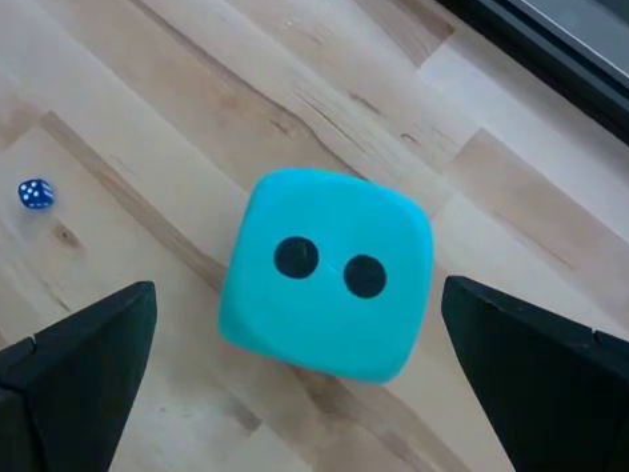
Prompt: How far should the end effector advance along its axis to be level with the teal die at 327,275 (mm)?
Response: 59 mm in the pointing direction.

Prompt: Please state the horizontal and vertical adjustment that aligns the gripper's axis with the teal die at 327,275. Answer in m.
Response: The gripper should go 0.012 m right and 0.022 m down.

